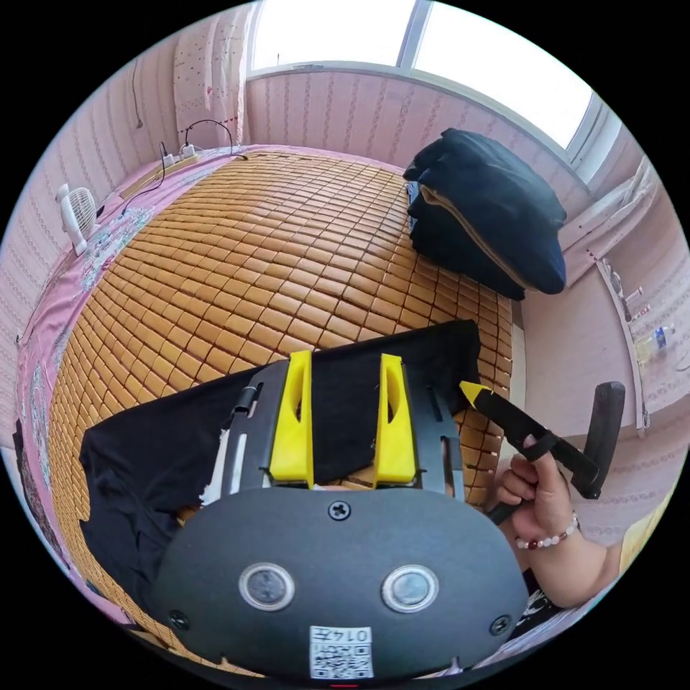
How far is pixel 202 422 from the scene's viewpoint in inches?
7.83

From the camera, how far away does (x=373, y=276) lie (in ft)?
0.966

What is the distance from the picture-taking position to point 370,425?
22.0cm

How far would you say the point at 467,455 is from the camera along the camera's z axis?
0.716 feet

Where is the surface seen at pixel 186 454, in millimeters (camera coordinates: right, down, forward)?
(-198, 126, 182)

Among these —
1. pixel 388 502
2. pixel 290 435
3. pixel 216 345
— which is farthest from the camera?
pixel 216 345

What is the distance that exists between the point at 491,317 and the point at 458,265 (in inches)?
4.17

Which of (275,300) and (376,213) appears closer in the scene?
(275,300)

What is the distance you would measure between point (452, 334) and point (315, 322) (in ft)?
0.639

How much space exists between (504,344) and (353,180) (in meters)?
0.512

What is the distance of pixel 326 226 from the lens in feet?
1.078

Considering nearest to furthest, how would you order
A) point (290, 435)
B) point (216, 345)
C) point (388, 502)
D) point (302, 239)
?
1. point (388, 502)
2. point (290, 435)
3. point (216, 345)
4. point (302, 239)

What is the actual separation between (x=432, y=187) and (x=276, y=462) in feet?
1.041

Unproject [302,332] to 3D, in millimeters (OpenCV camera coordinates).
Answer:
(-57, -25, 252)

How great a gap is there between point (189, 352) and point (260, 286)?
13.8 cm

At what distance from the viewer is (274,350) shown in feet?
0.790

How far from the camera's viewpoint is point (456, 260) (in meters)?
0.291

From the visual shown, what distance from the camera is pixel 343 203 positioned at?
36.2cm

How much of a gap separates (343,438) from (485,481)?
0.213m

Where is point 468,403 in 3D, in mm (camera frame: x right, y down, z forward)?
(163, 69, 240)

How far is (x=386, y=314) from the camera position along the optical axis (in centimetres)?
27.3

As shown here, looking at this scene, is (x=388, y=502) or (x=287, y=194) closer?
(x=388, y=502)

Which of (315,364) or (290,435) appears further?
(315,364)
